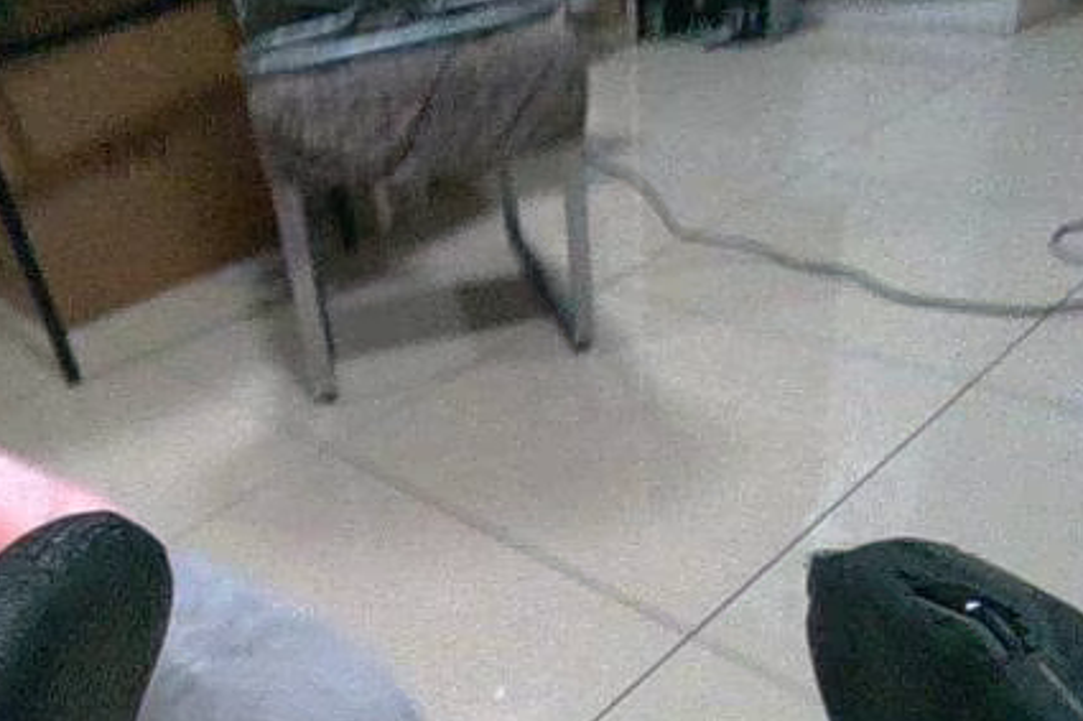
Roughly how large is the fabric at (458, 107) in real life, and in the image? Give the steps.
Real span ≈ 38.3 cm
Edge pixels: (261, 147), (584, 82)
Span in pixels = √((584 − 261)² + (147 − 82)²) = 329 px
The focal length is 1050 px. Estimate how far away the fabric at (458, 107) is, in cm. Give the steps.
Distance from the camera = focal length × real span ÷ span in pixels = 1050 × 38.3 ÷ 329 = 122.2 cm
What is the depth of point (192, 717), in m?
0.463
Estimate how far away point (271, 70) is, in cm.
124.8
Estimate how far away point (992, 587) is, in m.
0.080
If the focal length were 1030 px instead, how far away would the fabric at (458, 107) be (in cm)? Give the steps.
Distance from the camera = focal length × real span ÷ span in pixels = 1030 × 38.3 ÷ 329 = 119.9 cm
